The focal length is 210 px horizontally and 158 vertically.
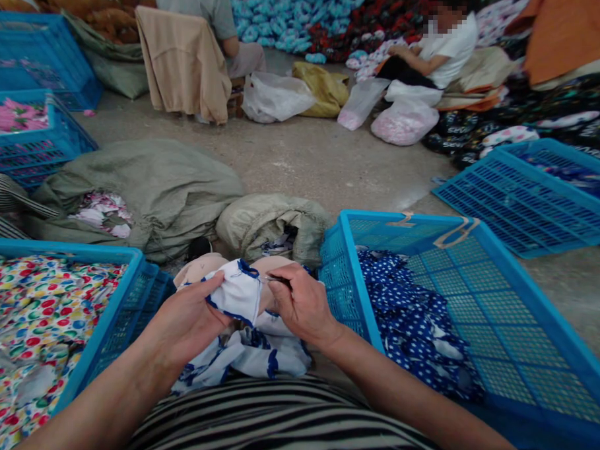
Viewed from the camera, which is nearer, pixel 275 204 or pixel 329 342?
pixel 329 342

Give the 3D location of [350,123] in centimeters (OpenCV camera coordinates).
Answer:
(40.7, -114.5, 190.2)

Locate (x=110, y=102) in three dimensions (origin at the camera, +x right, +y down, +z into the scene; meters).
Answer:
(-1.455, -1.266, 1.352)

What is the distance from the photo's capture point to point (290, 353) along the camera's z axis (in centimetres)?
29.2

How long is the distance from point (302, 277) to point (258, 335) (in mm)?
173

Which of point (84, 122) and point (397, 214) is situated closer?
point (397, 214)

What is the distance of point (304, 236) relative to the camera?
0.715m

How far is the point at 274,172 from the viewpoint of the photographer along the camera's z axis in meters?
1.322

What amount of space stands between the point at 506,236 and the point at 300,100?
5.787 feet

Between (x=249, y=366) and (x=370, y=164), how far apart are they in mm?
1734

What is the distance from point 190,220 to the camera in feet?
2.609

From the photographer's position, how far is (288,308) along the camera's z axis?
239 mm

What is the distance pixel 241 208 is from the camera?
2.555 feet

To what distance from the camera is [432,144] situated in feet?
6.546

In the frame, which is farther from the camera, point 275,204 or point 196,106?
point 196,106

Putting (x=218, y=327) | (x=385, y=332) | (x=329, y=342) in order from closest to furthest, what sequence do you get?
(x=218, y=327) < (x=329, y=342) < (x=385, y=332)

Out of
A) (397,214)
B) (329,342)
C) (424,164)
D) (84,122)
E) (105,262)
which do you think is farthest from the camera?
(424,164)

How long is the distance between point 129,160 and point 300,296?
1.053 meters

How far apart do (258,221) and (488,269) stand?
30.12 inches

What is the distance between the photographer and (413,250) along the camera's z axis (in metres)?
1.031

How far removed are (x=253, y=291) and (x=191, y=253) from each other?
736 mm

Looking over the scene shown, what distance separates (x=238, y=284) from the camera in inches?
9.04

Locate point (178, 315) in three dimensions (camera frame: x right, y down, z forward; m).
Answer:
(-0.118, 0.118, 0.177)
